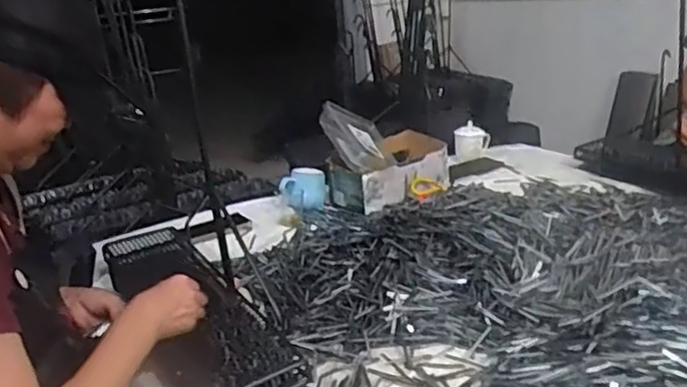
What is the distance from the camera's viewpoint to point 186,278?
843 mm

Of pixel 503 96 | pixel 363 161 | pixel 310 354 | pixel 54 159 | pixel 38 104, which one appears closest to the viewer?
pixel 38 104

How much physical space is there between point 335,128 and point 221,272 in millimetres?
471

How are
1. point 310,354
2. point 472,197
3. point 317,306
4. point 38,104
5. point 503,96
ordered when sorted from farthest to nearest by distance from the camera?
point 503,96 → point 472,197 → point 317,306 → point 310,354 → point 38,104

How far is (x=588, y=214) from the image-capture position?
1271 millimetres

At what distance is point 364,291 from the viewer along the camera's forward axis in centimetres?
104.9

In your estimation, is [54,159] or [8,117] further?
[54,159]

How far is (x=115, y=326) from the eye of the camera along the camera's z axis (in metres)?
0.763

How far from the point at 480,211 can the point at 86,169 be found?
1216mm

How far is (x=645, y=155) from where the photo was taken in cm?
145.2

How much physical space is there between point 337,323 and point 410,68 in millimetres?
923

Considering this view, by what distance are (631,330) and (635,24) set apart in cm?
186.4

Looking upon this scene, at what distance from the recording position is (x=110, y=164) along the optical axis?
1797 mm

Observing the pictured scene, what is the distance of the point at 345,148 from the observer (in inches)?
55.36

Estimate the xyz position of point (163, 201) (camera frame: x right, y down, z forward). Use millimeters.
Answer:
(-448, 19, 1598)

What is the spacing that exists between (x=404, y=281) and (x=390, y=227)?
15.4 cm

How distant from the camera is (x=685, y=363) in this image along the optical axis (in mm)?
670

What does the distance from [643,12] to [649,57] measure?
160mm

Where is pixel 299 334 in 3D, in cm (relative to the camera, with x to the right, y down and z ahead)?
(-6.7, 21.5, 97.9)

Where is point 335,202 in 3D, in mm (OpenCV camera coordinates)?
(-18, 20, 1519)

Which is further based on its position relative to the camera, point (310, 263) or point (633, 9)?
point (633, 9)

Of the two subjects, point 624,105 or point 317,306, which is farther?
point 624,105

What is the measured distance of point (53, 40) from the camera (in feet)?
2.778
